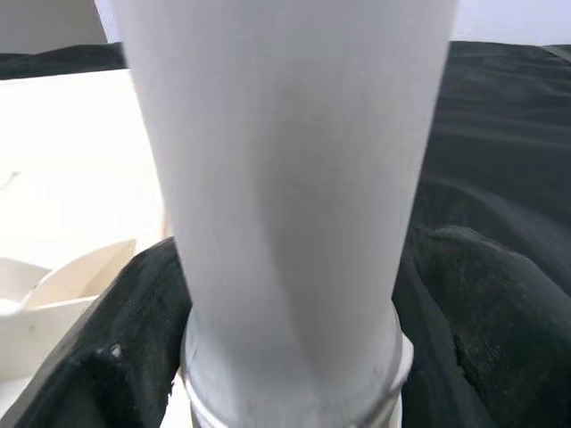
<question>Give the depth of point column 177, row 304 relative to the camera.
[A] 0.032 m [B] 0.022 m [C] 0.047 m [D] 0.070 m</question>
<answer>D</answer>
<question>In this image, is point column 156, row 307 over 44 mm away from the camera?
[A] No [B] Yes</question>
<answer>B</answer>
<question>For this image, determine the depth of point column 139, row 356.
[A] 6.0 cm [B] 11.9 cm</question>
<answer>A</answer>
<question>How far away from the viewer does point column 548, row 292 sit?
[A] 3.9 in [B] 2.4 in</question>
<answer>B</answer>
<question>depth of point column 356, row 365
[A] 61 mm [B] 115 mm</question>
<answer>A</answer>
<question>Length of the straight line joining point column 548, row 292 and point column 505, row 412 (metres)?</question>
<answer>0.023 m.</answer>
